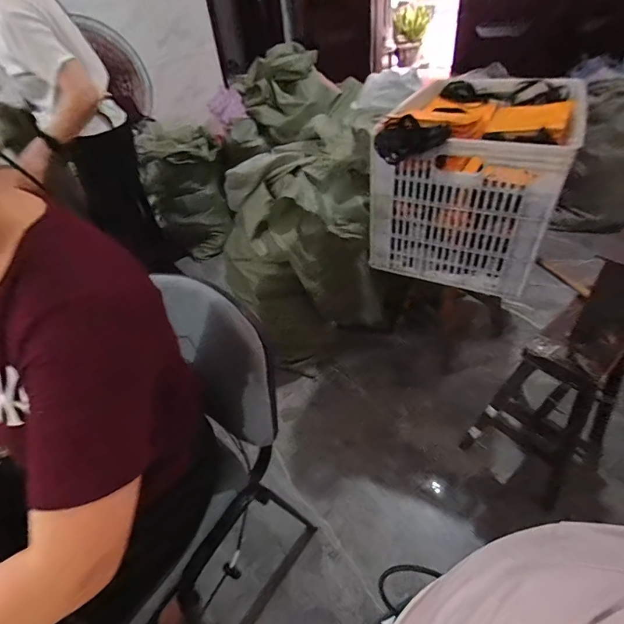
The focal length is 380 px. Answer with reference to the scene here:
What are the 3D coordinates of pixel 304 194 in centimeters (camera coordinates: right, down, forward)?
(-2.4, -36.5, 119.3)

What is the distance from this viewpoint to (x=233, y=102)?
2.407 m

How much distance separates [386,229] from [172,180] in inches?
47.07

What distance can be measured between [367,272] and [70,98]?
1004 mm

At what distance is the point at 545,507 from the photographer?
1059mm

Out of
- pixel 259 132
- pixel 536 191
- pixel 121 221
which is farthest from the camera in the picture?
pixel 259 132

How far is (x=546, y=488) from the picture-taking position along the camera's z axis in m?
1.045

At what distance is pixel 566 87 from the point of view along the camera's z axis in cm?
96.9

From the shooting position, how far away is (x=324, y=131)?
1.264m

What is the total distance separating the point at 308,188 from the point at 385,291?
438 millimetres

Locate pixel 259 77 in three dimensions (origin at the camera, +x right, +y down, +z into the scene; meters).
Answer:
(-0.224, -1.008, 1.650)

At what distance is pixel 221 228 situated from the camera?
79.17 inches

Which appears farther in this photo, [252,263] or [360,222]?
[252,263]

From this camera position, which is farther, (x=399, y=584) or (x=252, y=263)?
(x=252, y=263)

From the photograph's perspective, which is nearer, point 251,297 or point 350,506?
point 350,506

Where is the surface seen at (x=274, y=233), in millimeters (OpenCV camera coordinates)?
(-115, -241, 1174)

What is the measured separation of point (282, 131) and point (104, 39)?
0.735 meters

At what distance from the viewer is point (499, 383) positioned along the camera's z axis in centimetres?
132.4

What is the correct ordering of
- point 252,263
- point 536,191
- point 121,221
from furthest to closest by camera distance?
point 121,221 > point 252,263 > point 536,191

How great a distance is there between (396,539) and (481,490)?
30.7 centimetres

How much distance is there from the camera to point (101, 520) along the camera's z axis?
0.399 metres

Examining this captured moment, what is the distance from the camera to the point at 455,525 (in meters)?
1.035

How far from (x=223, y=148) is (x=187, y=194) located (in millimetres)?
280
